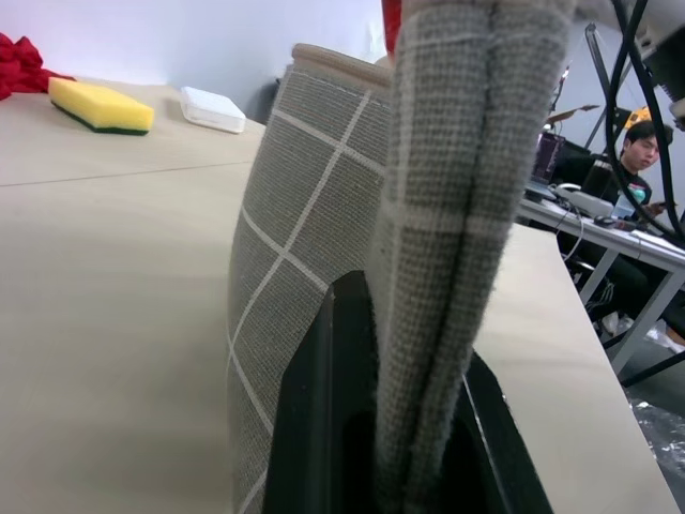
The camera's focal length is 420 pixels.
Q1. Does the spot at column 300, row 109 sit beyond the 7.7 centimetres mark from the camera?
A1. Yes

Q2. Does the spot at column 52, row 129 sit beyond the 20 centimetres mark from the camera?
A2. Yes

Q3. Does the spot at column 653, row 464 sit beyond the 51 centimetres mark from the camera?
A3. No

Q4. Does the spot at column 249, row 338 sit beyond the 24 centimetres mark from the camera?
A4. No

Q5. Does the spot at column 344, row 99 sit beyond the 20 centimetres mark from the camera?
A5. No

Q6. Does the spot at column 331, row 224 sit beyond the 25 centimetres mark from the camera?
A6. No

